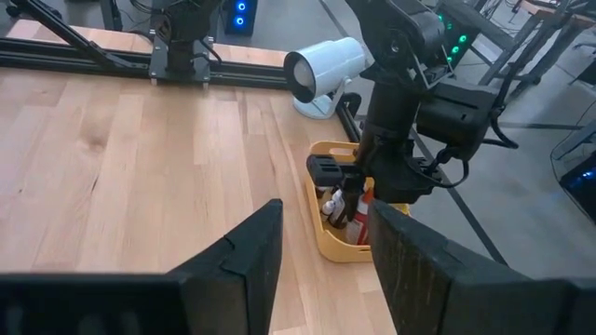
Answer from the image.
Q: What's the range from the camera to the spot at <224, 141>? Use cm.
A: 58.6 cm.
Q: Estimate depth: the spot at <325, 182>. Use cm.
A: 37.8 cm.
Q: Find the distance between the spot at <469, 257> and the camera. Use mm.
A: 64 mm.
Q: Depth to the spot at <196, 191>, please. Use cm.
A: 49.6 cm.
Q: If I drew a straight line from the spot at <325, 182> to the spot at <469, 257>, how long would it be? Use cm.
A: 31.4 cm.
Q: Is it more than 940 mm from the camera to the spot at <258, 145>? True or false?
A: False.
